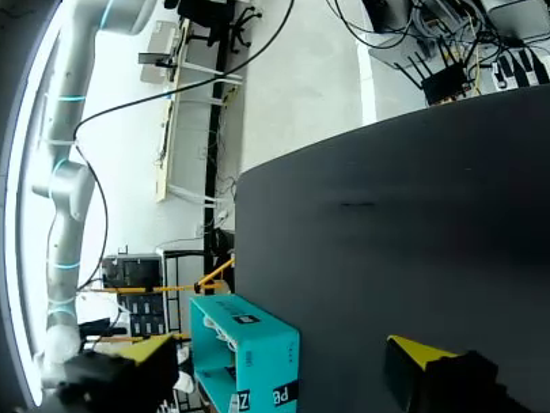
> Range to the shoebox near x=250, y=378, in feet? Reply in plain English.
Depth: 1.7 ft.
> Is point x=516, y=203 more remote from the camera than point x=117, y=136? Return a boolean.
False
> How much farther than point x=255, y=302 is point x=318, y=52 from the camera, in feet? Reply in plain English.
About 3.5 ft.
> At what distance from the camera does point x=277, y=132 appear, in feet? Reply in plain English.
Around 7.5 ft.
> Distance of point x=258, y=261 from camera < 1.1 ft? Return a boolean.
False
